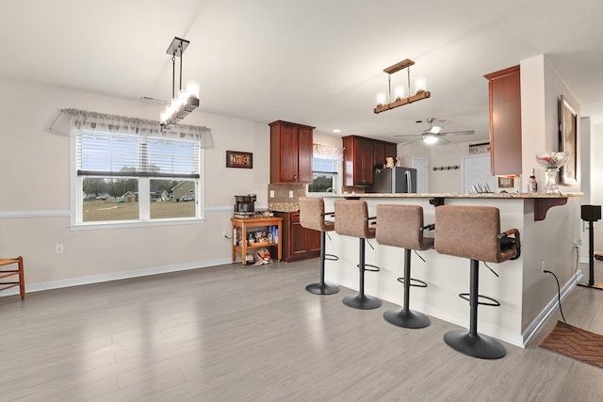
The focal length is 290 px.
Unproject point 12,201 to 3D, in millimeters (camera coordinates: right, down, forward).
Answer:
(-3312, 0, 3361)

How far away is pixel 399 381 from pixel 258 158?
13.5 ft

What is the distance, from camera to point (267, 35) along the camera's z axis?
2.41m

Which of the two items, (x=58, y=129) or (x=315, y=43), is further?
(x=58, y=129)

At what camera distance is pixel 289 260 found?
16.3 feet

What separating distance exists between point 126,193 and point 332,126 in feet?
11.8

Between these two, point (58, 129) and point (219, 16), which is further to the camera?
point (58, 129)

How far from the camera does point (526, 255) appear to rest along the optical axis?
88.0 inches

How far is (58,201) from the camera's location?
3.61 metres

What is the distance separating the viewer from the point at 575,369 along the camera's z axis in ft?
6.27

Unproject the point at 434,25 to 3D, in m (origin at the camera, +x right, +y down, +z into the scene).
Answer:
(1.02, -1.34, 2.24)

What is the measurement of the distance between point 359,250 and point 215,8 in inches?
103

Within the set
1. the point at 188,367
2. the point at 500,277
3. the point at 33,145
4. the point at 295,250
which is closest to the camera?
the point at 188,367

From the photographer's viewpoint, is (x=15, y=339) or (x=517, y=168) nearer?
(x=15, y=339)

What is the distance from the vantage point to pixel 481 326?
241cm

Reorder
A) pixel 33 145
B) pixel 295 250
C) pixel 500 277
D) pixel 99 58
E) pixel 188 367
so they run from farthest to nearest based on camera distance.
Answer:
pixel 295 250 > pixel 33 145 > pixel 99 58 > pixel 500 277 > pixel 188 367

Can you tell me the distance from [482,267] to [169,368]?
247 centimetres

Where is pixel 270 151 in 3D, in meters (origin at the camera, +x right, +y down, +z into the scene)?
(-0.56, -0.91, 5.35)

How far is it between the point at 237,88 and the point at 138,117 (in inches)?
63.0

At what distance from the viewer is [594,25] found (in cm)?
223

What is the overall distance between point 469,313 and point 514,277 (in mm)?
464

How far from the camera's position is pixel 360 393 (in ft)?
5.54

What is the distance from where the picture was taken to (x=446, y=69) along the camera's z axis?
2.99 m
